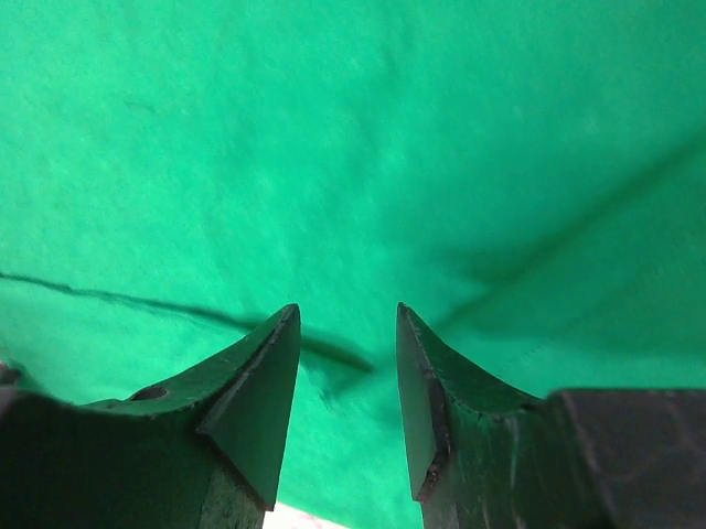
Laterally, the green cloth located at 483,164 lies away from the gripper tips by five centimetres right.
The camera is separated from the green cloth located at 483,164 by fourteen centimetres.
